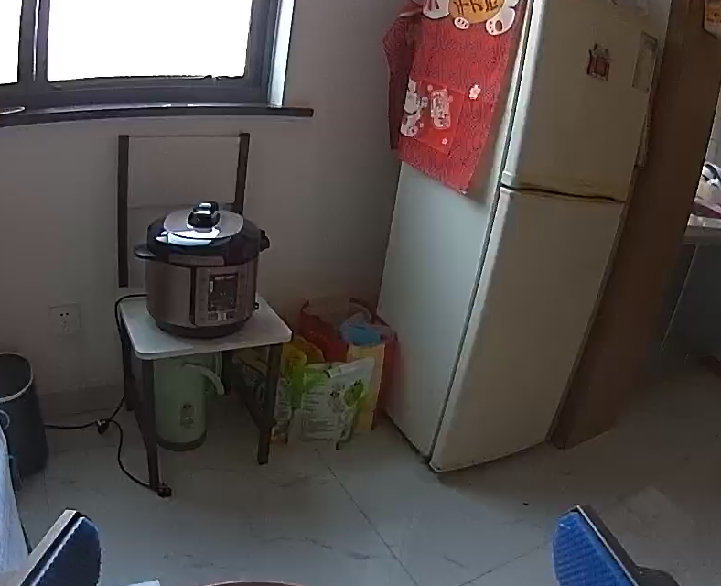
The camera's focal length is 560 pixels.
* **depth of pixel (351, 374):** 1.60 m
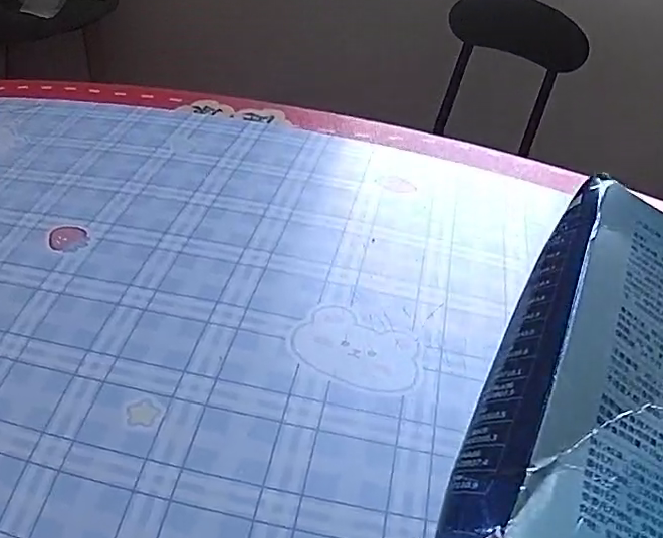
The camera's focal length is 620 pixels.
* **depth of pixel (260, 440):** 0.26 m
